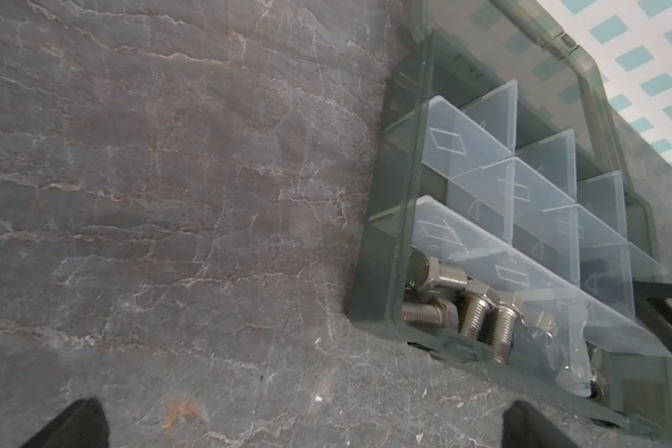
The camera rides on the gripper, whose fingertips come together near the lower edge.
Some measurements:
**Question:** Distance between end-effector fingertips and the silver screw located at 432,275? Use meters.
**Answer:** 0.176m

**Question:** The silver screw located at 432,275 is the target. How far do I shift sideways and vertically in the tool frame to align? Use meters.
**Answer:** right: 0.086m, down: 0.064m

